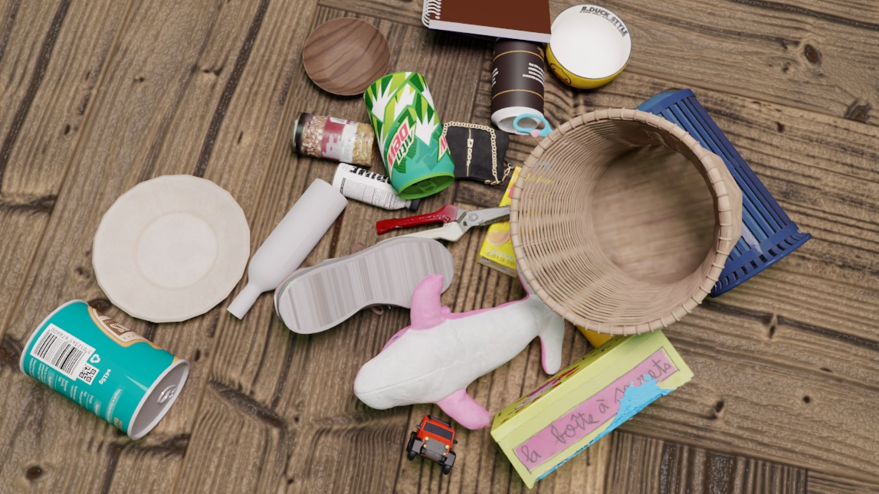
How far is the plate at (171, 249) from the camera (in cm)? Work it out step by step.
Edge pixels: (92, 249), (250, 249)
True size ≈ 19.8 cm
Size in the image = 250 - 92 = 158 px
Focal length ≈ 700 px
Distance = focal length * true size / size in the image = 700 * 19.8 / 158 = 87.7 cm
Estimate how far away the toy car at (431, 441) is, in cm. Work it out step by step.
Edge pixels: (409, 438), (455, 457)
True size ≈ 5.7 cm
Size in the image = sqrt((455 - 409)^2 + (457 - 438)^2) = 50 px
Distance = focal length * true size / size in the image = 700 * 5.7 / 50 = 79.8 cm
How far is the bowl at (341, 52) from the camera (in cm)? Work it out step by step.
Edge pixels: (301, 56), (390, 56)
True size ≈ 12.3 cm
Size in the image = 390 - 301 = 89 px
Distance = focal length * true size / size in the image = 700 * 12.3 / 89 = 96.7 cm
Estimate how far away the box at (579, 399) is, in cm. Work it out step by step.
Edge pixels: (506, 457), (672, 345)
True size ≈ 22.8 cm
Size in the image = sqrt((672 - 506)^2 + (457 - 345)^2) = 200 px
Distance = focal length * true size / size in the image = 700 * 22.8 / 200 = 79.8 cm
